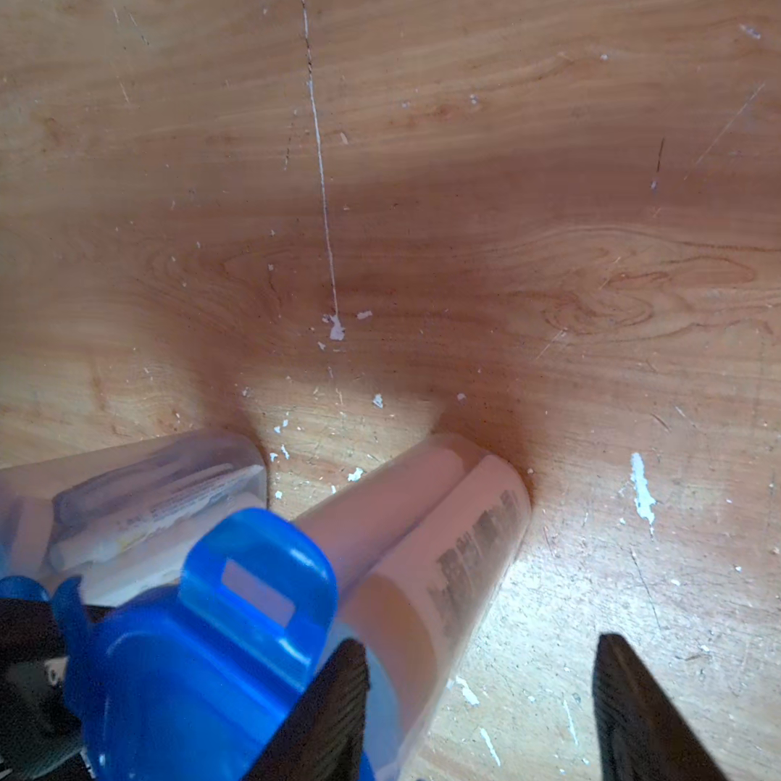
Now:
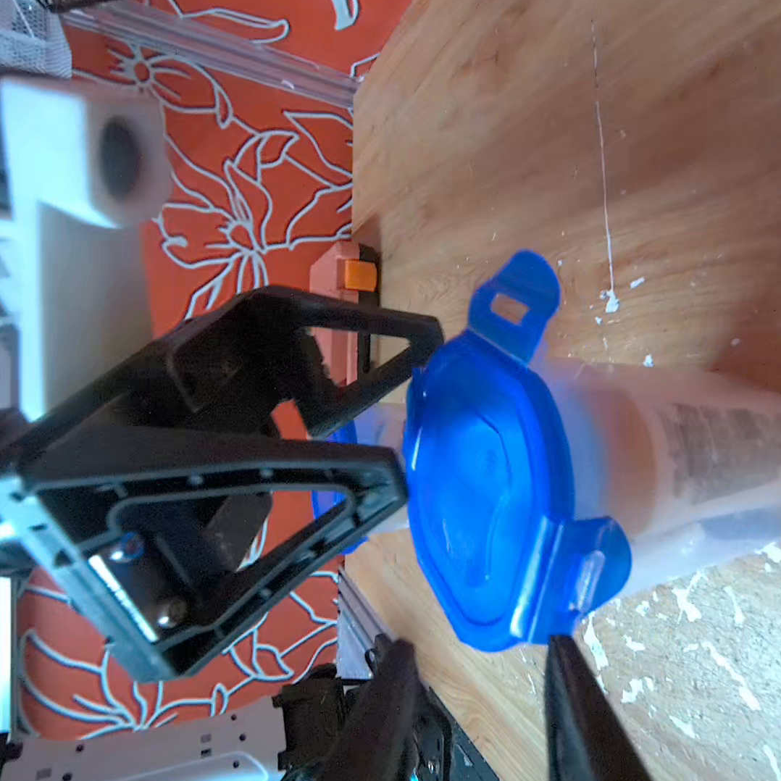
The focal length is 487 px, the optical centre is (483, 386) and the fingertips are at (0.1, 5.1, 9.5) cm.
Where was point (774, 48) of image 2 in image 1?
[498, 115]
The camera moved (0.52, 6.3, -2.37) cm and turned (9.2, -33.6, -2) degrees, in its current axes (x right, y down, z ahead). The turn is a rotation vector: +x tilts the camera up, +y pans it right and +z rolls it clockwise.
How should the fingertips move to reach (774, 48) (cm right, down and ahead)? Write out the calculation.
In image 1: (498, 115)
Lens distortion: small
With the camera's turn undone = (498, 115) rotated by (-9.2, 33.6, 2) degrees = (824, 171)
Parallax in y = 171 - 48 = 123 px
Pixels from centre = 171 - 386 = -215 px
Depth = (focal length * move down - pixels from centre * move ahead) / parallax = (487 * 6.3 - (-215) * (-2.37)) / 123 = (3068.1 - 509.55) / 123 = 2558.55 / 123 = 20.8 cm
Right of the camera ~ 12.5 cm
Down from the camera ~ -13.5 cm
From the fingertips = (right, down, depth) - fingertips = (12.5, -13.5, 20.8) - (0.1, 5.1, 9.5) = (12.4, -18.6, 11.3) cm
If I closed now, would that point be between the fingertips? no
